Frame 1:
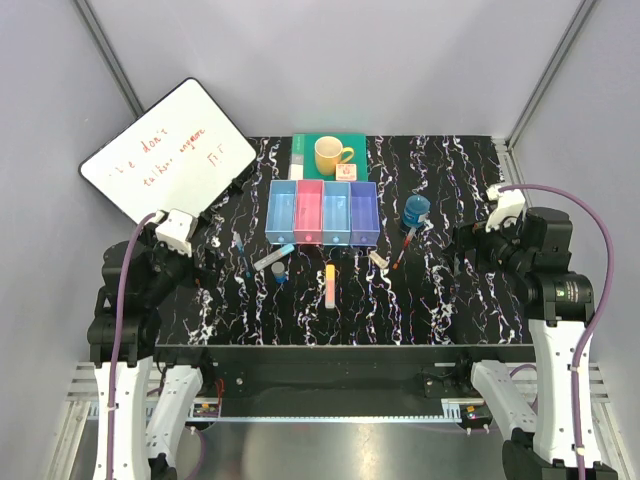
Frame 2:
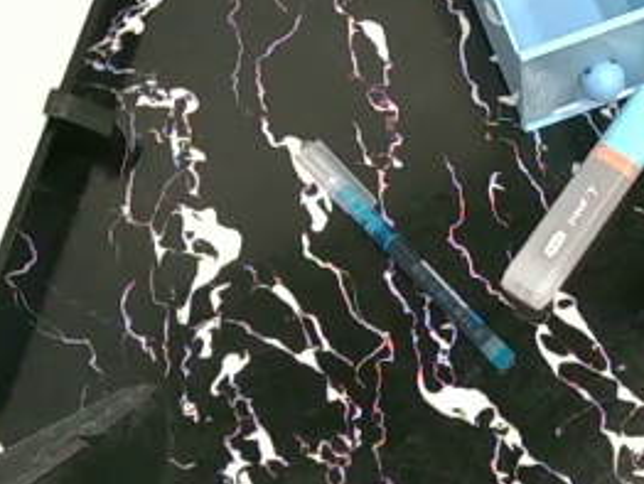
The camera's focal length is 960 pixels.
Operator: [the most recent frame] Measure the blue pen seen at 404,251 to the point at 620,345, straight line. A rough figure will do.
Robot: about 105 mm
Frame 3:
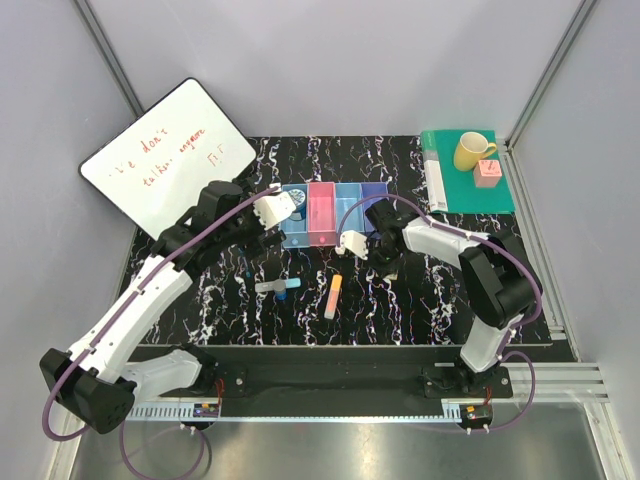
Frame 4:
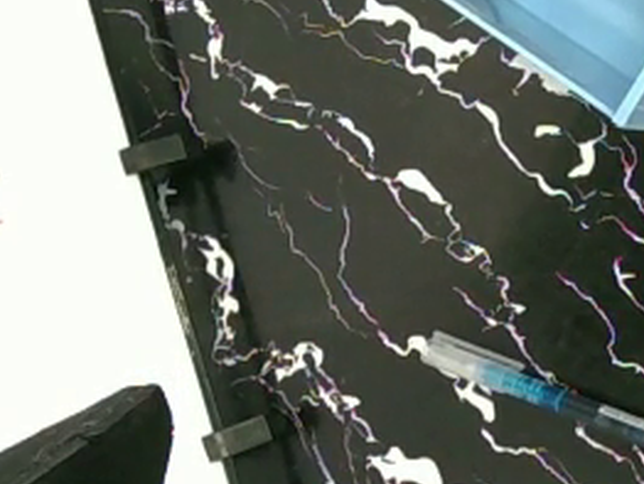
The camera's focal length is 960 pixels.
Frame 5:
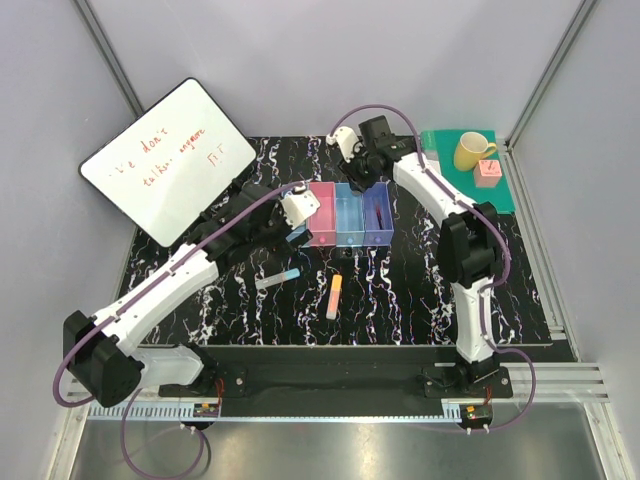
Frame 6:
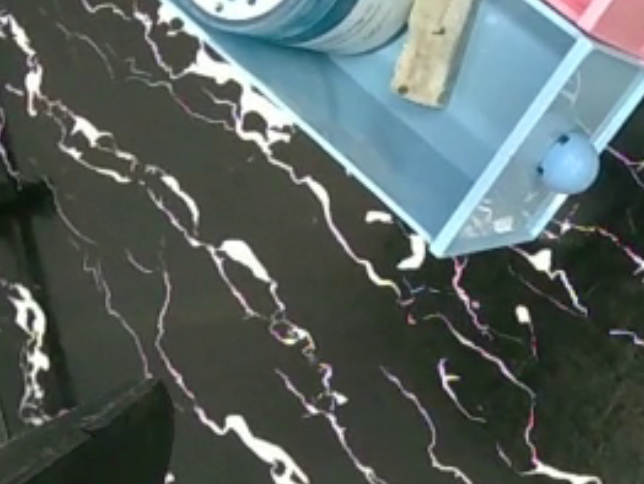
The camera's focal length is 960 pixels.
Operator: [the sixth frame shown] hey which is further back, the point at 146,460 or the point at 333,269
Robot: the point at 333,269
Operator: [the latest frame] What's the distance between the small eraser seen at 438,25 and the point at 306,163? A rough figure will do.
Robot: about 82 mm
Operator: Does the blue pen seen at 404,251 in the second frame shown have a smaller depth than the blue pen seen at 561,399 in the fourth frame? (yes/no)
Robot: no
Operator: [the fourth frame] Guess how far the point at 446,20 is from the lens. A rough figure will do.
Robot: about 410 mm
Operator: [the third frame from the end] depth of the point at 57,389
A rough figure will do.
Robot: about 464 mm
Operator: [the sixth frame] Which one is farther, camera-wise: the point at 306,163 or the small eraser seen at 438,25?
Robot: the point at 306,163
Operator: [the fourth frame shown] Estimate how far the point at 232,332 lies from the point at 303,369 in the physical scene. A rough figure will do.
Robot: about 48 mm
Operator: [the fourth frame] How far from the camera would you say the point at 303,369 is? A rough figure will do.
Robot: about 463 mm
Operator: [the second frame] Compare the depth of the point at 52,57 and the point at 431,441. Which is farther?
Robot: the point at 52,57
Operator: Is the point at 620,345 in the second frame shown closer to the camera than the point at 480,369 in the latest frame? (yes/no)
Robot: no
